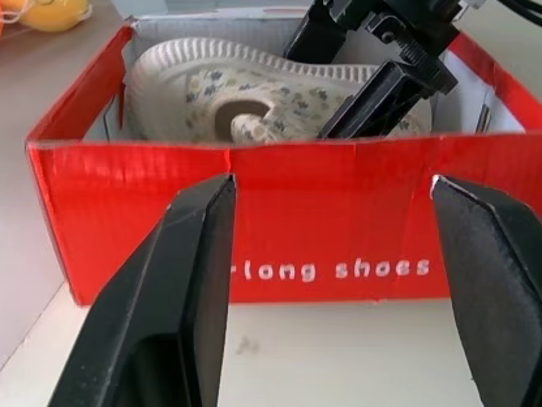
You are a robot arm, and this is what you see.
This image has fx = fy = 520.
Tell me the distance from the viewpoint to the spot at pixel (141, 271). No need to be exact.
About 3in
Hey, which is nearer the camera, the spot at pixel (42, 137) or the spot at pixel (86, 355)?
The spot at pixel (86, 355)
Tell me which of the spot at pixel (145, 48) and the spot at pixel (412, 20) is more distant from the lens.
The spot at pixel (145, 48)
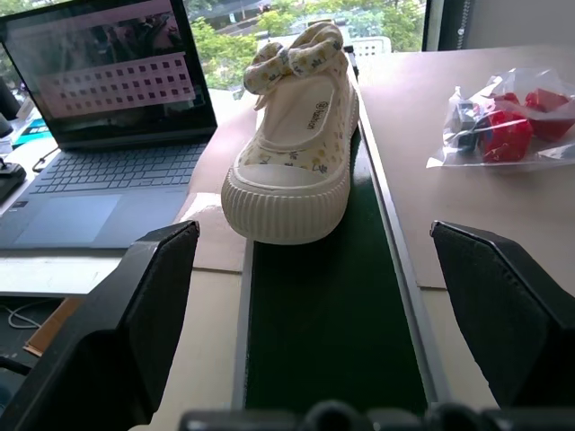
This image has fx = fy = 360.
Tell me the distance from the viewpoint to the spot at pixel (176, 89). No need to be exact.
About 21in
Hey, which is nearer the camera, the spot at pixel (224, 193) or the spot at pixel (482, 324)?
The spot at pixel (482, 324)
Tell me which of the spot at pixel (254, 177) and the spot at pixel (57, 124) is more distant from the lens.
The spot at pixel (57, 124)
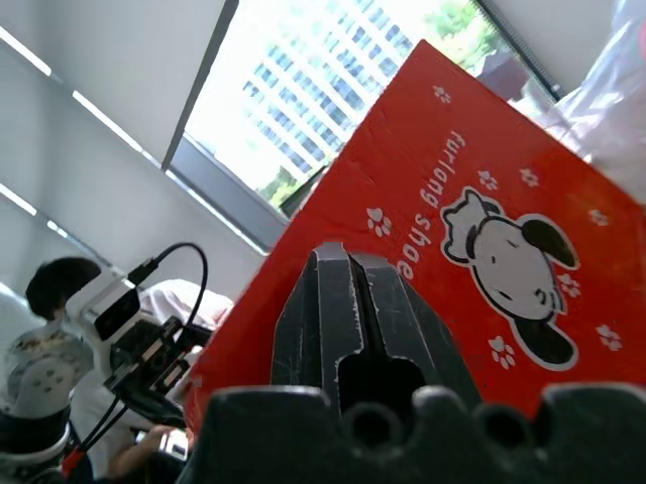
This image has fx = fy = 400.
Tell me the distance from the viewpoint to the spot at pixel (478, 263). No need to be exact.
About 6in
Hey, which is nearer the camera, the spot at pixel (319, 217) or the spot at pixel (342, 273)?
The spot at pixel (342, 273)
